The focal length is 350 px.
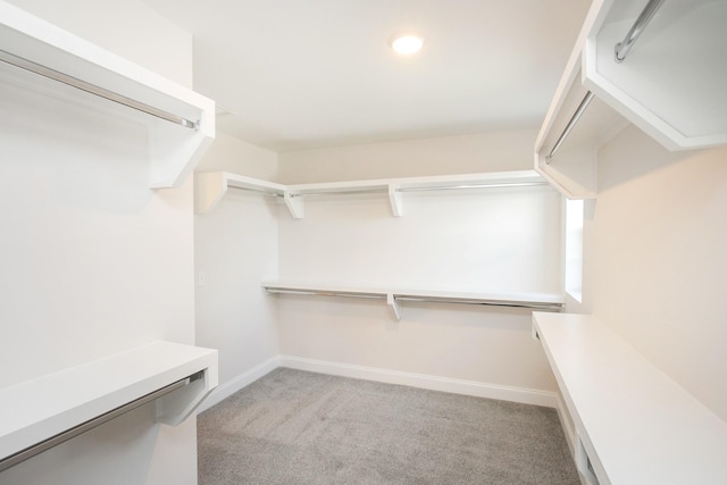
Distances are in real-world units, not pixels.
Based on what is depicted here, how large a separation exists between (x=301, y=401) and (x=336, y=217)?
1.66 m

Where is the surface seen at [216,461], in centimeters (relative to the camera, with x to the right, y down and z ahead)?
(-88, 131, 211)

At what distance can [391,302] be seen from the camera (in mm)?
3004

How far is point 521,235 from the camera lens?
113 inches

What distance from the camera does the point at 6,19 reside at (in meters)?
0.80

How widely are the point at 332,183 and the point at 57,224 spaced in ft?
6.91

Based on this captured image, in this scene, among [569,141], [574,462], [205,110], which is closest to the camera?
[205,110]

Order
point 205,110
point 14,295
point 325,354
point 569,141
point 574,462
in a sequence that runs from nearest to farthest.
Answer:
point 14,295 < point 205,110 < point 569,141 < point 574,462 < point 325,354

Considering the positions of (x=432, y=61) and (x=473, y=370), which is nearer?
(x=432, y=61)

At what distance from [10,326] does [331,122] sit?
2.21 meters

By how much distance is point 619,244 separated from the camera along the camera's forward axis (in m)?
1.55

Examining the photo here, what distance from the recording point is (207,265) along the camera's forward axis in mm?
2797

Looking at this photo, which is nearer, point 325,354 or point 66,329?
point 66,329

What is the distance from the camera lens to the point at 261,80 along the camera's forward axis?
2021mm

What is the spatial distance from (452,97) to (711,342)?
1820mm

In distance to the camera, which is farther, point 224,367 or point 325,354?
point 325,354

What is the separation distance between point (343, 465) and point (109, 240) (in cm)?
174

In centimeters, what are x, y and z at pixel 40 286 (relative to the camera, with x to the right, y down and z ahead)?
(-105, 14, 115)

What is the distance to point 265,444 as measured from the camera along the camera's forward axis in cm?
228

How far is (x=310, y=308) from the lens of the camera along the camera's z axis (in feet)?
11.7

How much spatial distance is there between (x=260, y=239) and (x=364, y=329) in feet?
4.35

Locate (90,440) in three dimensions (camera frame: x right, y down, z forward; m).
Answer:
(-0.98, 0.71, 1.27)

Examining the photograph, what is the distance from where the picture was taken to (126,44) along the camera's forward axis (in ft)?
4.46
